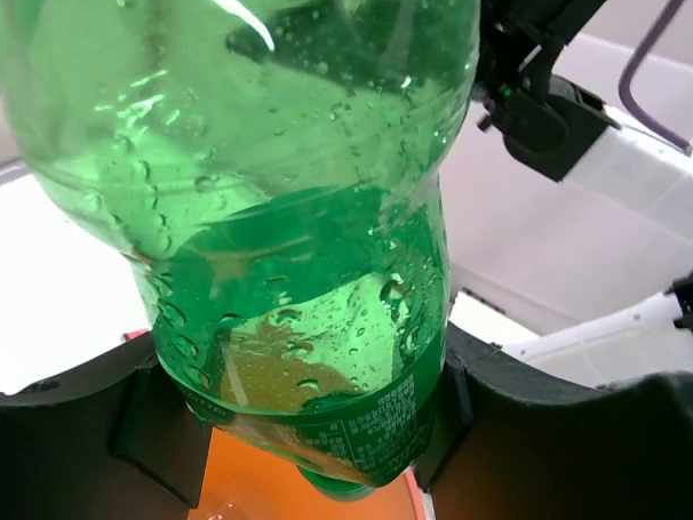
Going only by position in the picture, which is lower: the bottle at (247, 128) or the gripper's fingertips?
the gripper's fingertips
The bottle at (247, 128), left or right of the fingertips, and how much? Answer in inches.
left by 0.2 in
